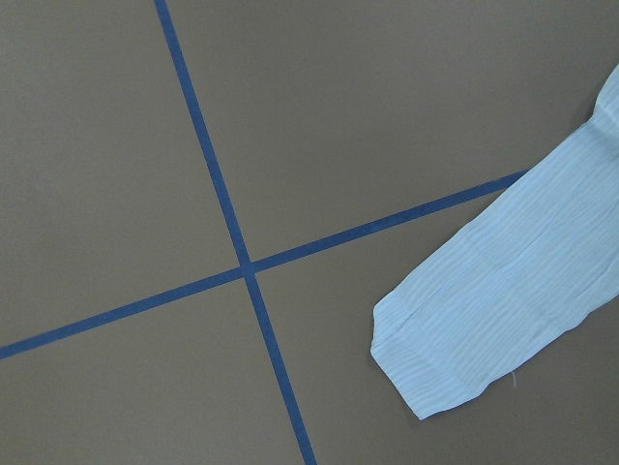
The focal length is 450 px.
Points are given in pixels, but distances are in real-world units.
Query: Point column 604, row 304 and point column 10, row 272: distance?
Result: ~52.8 cm
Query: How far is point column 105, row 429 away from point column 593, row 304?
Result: ~44.0 cm
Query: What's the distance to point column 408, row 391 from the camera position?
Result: ~38.9 cm
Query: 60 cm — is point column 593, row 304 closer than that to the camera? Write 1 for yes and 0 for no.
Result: 1
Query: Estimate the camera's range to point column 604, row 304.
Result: ~39.2 cm
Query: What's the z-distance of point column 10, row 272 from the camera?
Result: ~40.3 cm
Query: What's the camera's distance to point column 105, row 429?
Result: ~39.5 cm
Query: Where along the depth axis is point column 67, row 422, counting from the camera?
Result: ~39.6 cm
